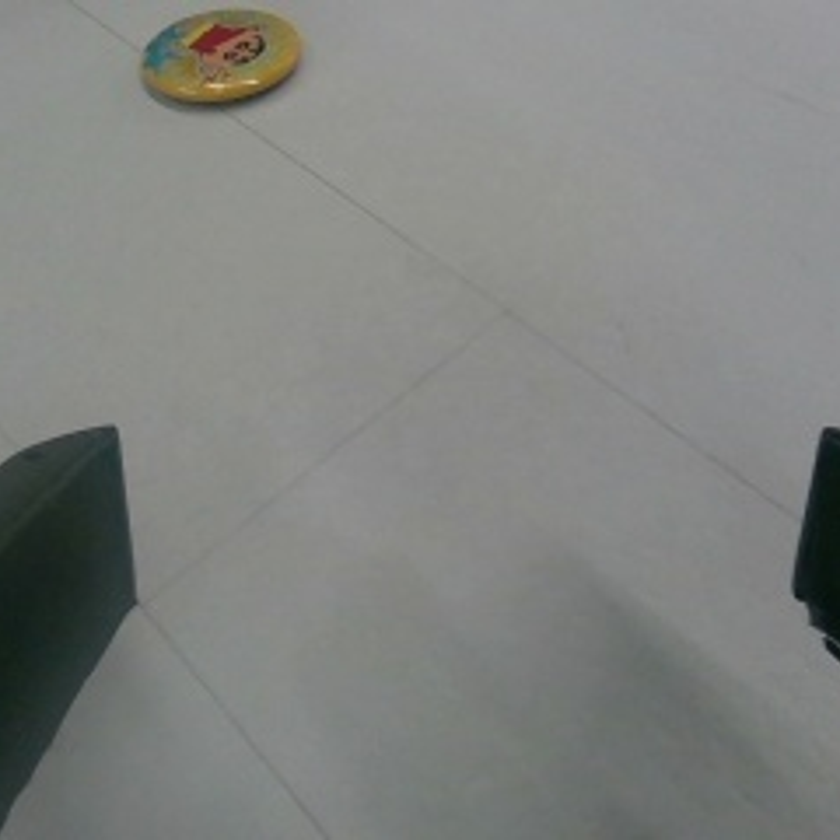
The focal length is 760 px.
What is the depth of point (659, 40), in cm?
21.6
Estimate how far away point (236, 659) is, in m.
0.123
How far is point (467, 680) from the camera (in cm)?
12.1
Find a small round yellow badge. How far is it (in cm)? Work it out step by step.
Pixel: (222, 57)
Opposite edges: (145, 56), (299, 56)
Size in pixels = 299 - 145 = 154 px
Actual size ≈ 4.2 cm
Distance from the camera = focal length * actual size / size in pixels = 760 * 4.2 / 154 = 20.7 cm
